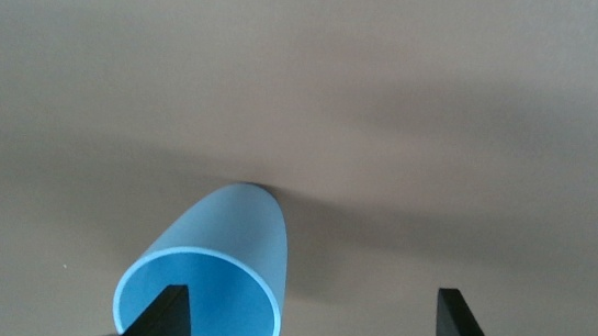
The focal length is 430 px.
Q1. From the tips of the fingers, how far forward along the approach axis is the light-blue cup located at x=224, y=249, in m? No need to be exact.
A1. approx. 0.03 meters

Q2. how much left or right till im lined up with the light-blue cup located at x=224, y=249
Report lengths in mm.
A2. left: 45 millimeters

